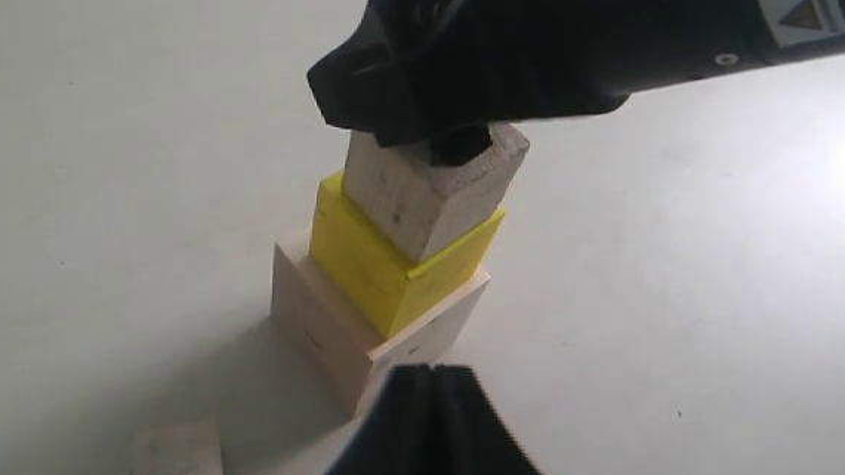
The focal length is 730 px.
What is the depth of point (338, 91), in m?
0.24
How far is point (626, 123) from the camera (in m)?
0.57
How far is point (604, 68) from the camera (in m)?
0.19
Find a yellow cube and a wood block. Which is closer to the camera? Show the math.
Yellow cube: pixel (392, 292), depth ≈ 31.3 cm
Wood block: pixel (422, 206), depth ≈ 27.3 cm
Comparison: 27.3 < 31.3
Answer: wood block
